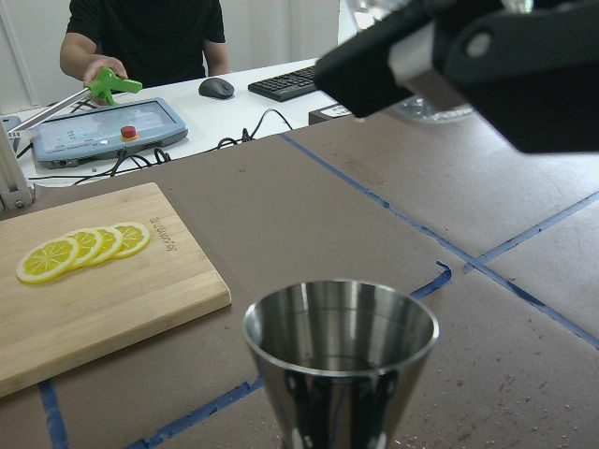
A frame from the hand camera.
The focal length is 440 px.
The depth gap between the surface at <509, 91> and the farther surface at <355, 349> is 0.06 metres.
From the lens, the surface at <364, 434> is about 0.11 metres away.
Along the camera's viewing axis, the surface at <210, 421> is 0.31 metres out.
Measured from the camera, the surface at <479, 28> is 0.09 metres away.
In this image, the depth of the surface at <125, 81> is roughly 1.02 metres.
The straight-line distance between the surface at <125, 81> and the surface at <509, 91> is 1.08 metres.
